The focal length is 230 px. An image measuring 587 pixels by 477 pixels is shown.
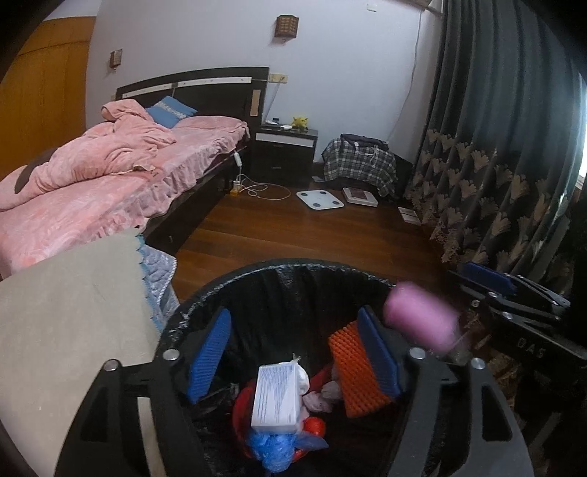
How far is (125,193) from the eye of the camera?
0.627 metres

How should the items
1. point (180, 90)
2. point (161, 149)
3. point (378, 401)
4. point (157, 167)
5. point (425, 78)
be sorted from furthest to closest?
point (180, 90) > point (425, 78) > point (161, 149) > point (157, 167) > point (378, 401)

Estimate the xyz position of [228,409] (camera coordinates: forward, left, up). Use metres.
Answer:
(0.253, 0.094, -0.228)

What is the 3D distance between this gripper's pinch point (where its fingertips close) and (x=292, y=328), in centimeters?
21.4

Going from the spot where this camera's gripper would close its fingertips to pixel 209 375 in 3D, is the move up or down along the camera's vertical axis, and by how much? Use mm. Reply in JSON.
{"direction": "down", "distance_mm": 18}

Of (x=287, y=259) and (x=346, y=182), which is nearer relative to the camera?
(x=287, y=259)

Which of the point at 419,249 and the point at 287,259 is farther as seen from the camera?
the point at 419,249

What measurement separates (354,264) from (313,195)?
77.7 centimetres

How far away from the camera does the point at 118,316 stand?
8.61 inches

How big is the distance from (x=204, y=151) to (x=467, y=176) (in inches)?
61.64

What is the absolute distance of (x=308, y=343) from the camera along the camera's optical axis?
336 mm

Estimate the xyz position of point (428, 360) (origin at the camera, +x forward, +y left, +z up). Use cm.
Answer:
(6.6, -5.1, -4.2)

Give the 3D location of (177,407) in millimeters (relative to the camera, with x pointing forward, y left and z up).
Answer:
(47, 34, -46)

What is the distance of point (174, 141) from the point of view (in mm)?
1078

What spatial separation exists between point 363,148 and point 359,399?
181.0 cm

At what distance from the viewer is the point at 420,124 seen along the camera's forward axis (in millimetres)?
1631

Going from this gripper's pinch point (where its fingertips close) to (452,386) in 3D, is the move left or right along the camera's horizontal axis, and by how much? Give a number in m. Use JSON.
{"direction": "right", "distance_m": 0.057}

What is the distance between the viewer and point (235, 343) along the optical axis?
29.1cm

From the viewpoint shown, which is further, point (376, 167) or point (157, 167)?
point (376, 167)

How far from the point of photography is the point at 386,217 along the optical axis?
1640mm

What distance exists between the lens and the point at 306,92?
1.634 m

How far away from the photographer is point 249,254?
111.5 centimetres

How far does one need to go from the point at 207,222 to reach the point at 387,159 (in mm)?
1507

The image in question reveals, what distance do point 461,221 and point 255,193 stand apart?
143.8 centimetres

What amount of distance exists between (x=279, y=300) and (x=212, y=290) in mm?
99

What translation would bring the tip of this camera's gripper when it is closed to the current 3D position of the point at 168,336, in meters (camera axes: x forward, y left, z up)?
(0.065, 0.130, -0.055)

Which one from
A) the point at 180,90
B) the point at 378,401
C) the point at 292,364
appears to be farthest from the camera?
the point at 180,90
